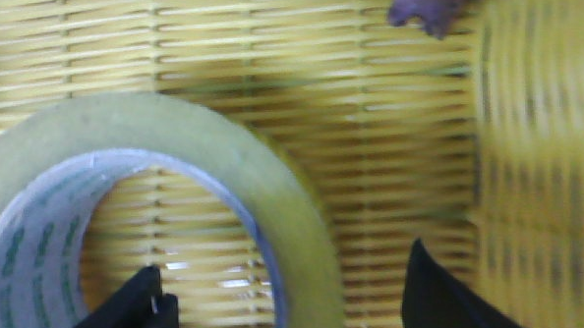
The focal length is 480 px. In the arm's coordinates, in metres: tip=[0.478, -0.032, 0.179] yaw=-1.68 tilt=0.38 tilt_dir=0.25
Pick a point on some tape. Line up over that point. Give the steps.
Tape: pixel (36, 185)
Spot straight below the gripper: (289, 298)
Gap right in the image ≈ -0.063 m
Gap up in the image ≈ 0.028 m
Image right, in the arm's axes = (cos(yaw), sin(yaw)) = (cos(-1.68), sin(-1.68)) = (-0.109, -0.994)
Image up, in the arm's axes = (-sin(yaw), cos(yaw)) = (0.994, -0.109)
Move = gap right × image right + gap up × image up = -0.063 × (-0.109, -0.994) + 0.028 × (0.994, -0.109) = (0.035, 0.060) m
Target = tip + move = (0.478, -0.032) + (0.035, 0.060) = (0.513, 0.028) m
Length of the move = √(0.035² + 0.060²) = 0.069 m
Lined up to begin with (within 0.02 m)? 0.069 ≥ 0.02, so no
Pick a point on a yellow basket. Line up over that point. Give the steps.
Yellow basket: pixel (453, 142)
Spot straight below the gripper: (289, 298)
Gap right in the image ≈ 0.048 m
Gap up in the image ≈ 0.038 m
Image right, in the arm's axes = (cos(yaw), sin(yaw)) = (cos(-1.68), sin(-1.68)) = (-0.109, -0.994)
Image up, in the arm's axes = (-sin(yaw), cos(yaw)) = (0.994, -0.109)
Move = gap right × image right + gap up × image up = 0.048 × (-0.109, -0.994) + 0.038 × (0.994, -0.109) = (0.033, -0.052) m
Target = tip + move = (0.478, -0.032) + (0.033, -0.052) = (0.511, -0.084) m
Length of the move = √(0.033² + (-0.052)²) = 0.062 m
Lined up to begin with (within 0.02 m)? 0.062 ≥ 0.02, so no
